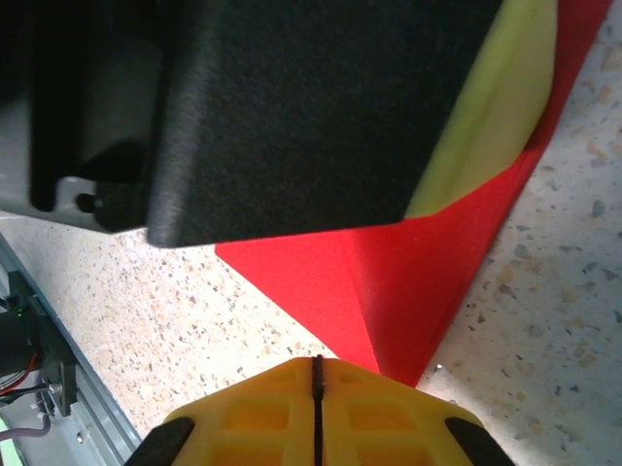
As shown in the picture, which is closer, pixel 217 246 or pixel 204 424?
pixel 204 424

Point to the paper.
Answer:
[409,282]

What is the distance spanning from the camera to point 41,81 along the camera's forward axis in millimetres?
45

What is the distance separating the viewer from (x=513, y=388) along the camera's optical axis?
0.283 ft

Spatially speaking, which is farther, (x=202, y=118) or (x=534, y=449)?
(x=534, y=449)

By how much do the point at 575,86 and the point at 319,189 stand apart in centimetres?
5.9

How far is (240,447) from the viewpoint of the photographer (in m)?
0.06

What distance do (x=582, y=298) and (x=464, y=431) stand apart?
3.9 centimetres

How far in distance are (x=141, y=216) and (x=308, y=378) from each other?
47 mm

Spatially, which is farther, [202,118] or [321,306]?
[321,306]

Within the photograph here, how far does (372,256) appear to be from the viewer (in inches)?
4.19

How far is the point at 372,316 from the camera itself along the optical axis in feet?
0.36

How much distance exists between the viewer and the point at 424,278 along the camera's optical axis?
0.317 ft

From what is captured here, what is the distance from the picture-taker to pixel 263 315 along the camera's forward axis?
14.5 centimetres

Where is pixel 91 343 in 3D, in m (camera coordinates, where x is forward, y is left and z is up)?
(0.295, 0.173, -0.083)

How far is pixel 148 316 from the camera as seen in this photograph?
0.22 metres

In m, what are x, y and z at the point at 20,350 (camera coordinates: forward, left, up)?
(0.364, 0.282, -0.110)

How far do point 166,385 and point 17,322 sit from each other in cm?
26.0
